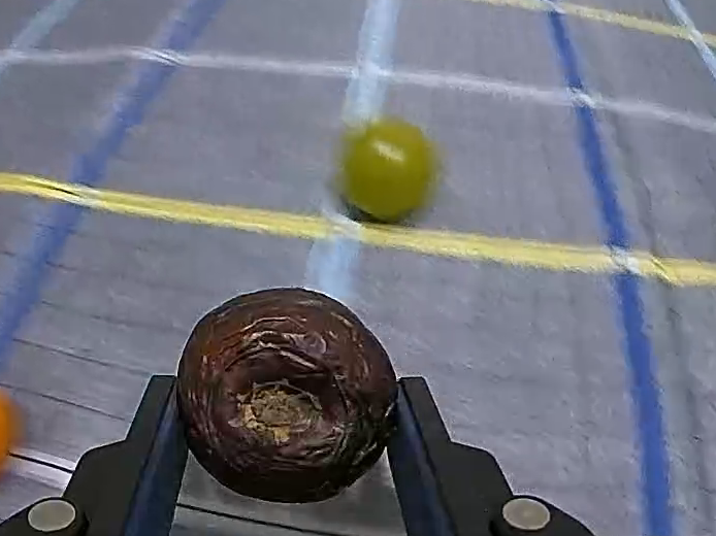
What's the dark fruit at pixel (287,389)'s width? In cm, please. Round it.
4 centimeters
For my lab report, what is the width of the green fruit at pixel (390,166)? In cm, please. Round it.
3 centimeters
The dark fruit at pixel (287,389) and the green fruit at pixel (390,166): which one is nearer to the camera?
the dark fruit
